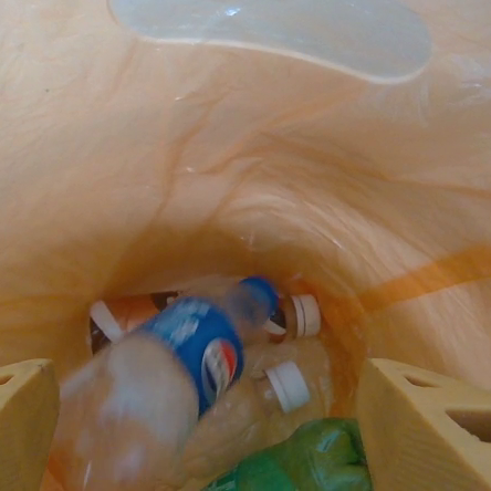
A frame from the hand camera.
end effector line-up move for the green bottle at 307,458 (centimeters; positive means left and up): -5.4, -14.6
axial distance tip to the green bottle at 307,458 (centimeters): 8.4
